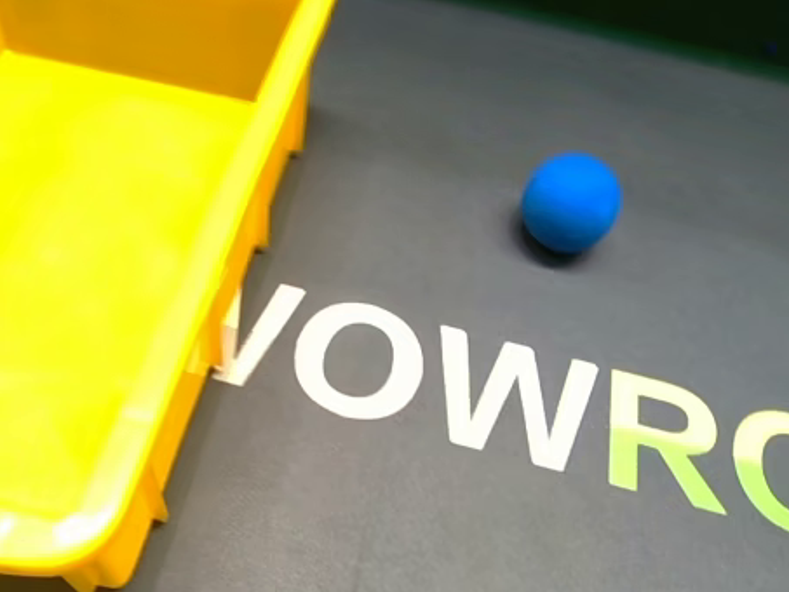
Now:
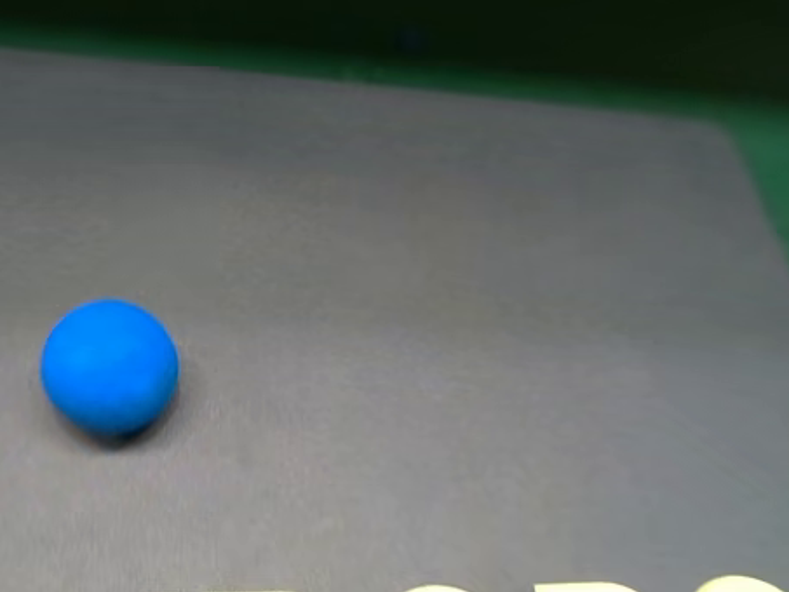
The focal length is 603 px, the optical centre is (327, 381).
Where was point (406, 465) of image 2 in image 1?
[771, 333]
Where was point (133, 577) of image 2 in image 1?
[565, 346]
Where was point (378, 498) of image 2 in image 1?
[748, 348]
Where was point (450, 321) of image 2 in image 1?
out of view
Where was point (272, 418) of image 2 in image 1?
[665, 275]
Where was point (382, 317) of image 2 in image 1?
[756, 228]
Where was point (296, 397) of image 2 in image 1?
[685, 266]
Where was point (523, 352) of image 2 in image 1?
out of view
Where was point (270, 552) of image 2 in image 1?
[662, 359]
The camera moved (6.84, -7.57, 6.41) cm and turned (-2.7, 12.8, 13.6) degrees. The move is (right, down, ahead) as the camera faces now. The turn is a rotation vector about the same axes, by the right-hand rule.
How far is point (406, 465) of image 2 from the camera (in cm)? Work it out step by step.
In image 1: (771, 333)
Lens distortion: small
Corrected for the turn = (771, 333) rotated by (2.7, -12.8, -13.6) degrees = (570, 235)
Parallax in y = 235 - 465 = -230 px
Pixels from centre = 235 - 381 = -146 px
Depth = (focal length · move down - pixels from centre · move ahead) / parallax = (603 · (-7.57) - (-146) · 6.41) / (-230) = (-4564.71 - (-935.86)) / (-230) = -3628.85 / (-230) = 15.8 cm
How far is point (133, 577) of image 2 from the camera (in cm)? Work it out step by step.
In image 1: (565, 346)
Lens distortion: small
Corrected for the turn = (565, 346) rotated by (2.7, -12.8, -13.6) degrees = (405, 284)
Parallax in y = 284 - 577 = -293 px
Pixels from centre = 284 - 381 = -97 px
Depth = (focal length · move down - pixels from centre · move ahead) / parallax = (603 · (-7.57) - (-97) · 6.41) / (-293) = (-4564.71 - (-621.77)) / (-293) = -3942.94 / (-293) = 13.5 cm
